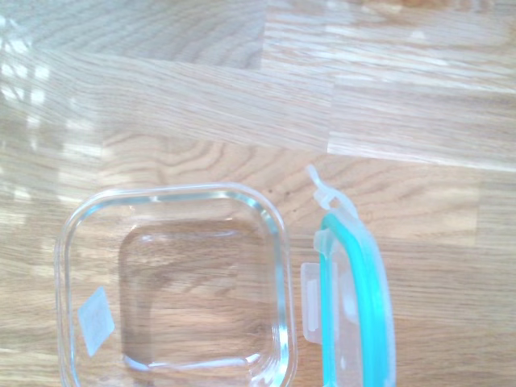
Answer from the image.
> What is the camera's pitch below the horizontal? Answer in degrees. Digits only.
85
